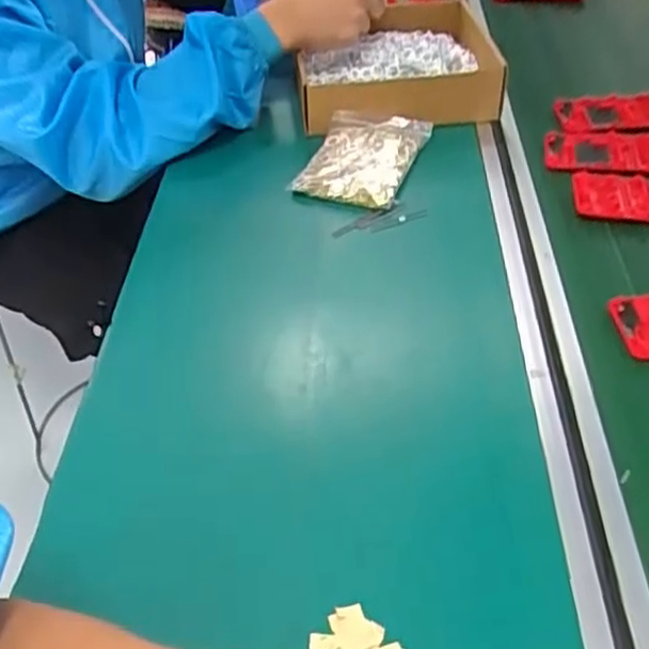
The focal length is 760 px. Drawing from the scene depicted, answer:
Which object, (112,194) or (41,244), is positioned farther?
(41,244)

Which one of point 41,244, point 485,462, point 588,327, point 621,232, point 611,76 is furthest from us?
point 611,76

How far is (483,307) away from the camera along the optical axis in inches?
28.97

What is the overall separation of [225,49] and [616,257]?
0.415m

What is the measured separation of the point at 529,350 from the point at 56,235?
0.613 metres

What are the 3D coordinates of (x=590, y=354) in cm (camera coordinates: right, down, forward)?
(19.2, 2.3, 56.1)

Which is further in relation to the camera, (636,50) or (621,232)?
(636,50)

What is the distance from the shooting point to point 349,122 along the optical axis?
770 millimetres

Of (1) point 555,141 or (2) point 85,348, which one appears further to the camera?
(2) point 85,348

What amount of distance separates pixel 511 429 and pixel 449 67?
39.0cm

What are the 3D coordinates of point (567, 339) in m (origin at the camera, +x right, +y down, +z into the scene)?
(0.173, 0.012, 0.553)

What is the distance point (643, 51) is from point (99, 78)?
73.3 cm

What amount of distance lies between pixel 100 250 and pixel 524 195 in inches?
19.65

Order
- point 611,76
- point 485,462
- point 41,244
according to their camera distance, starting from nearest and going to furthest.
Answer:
point 485,462 < point 41,244 < point 611,76

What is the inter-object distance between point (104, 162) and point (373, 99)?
0.891ft

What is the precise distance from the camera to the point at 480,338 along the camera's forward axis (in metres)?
0.755

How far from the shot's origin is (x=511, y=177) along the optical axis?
2.243 feet

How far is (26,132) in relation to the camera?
73.1 centimetres

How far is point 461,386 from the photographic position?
789 mm

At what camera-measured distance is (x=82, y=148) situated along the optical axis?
0.744 m

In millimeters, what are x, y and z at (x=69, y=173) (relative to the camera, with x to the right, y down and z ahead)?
(-258, -152, 766)

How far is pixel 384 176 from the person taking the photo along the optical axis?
0.695 metres

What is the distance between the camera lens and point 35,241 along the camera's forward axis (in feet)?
3.043
